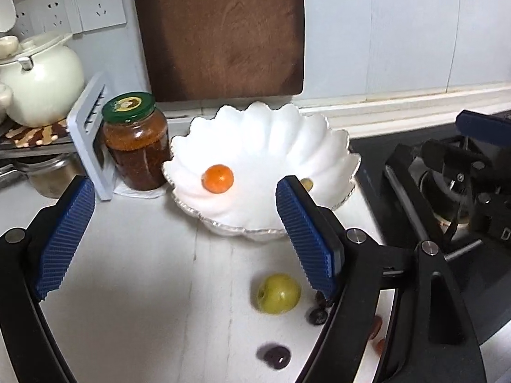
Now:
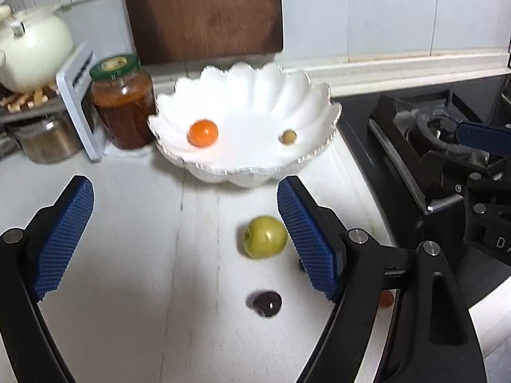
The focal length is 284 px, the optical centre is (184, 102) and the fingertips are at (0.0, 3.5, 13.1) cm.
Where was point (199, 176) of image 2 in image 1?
[213, 229]
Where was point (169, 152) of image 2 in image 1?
[183, 201]
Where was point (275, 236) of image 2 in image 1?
[288, 294]
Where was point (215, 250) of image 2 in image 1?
[227, 303]
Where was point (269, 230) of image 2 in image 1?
[284, 290]
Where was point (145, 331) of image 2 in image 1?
[157, 375]
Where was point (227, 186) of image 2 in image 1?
[242, 240]
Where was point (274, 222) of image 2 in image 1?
[289, 281]
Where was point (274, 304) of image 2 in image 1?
[283, 359]
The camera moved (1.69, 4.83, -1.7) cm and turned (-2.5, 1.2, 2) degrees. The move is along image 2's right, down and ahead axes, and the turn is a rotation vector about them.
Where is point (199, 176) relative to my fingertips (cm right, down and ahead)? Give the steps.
In image 1: (213, 229)
Lens distortion: too large to triangulate
Depth ≈ 33.9 cm
Right of the camera ≈ 1.8 cm
Down from the camera ≈ 9.0 cm
From the fingertips = (right, down, depth) - fingertips = (1.8, 9.0, 33.9) - (0.0, 3.5, 13.1) = (1.8, 5.5, 20.8) cm
Is that point where the fingertips would close? no
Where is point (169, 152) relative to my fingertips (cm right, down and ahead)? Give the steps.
In image 1: (183, 201)
Lens distortion: too large to triangulate
Depth ≈ 35.6 cm
Right of the camera = (x - centre x) × depth / focal length = (169 - 184) × 35.6 / 284 = -1.9 cm
Down from the camera = (y - centre y) × depth / focal length = (152 - 102) × 35.6 / 284 = 6.3 cm
From the fingertips = (right, down, depth) - fingertips = (-1.9, 6.3, 35.6) - (0.0, 3.5, 13.1) = (-1.9, 2.8, 22.5) cm
Is that point where the fingertips would close? no
